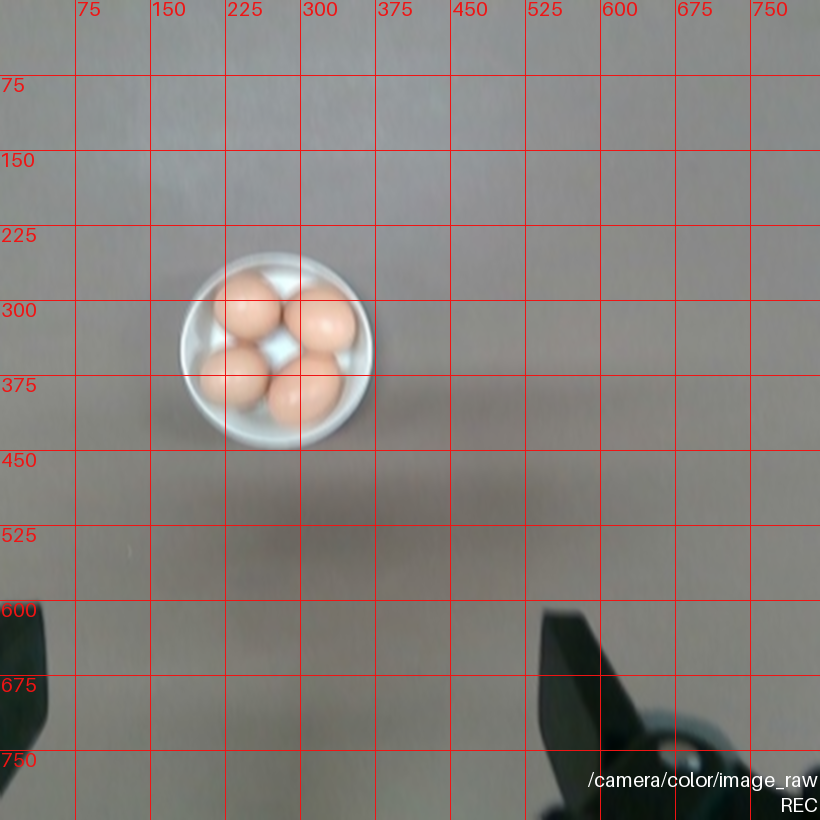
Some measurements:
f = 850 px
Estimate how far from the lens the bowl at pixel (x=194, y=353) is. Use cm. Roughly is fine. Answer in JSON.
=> {"value_cm": 53}
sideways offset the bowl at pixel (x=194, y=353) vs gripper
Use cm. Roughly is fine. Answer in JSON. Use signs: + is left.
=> {"left_cm": 9}
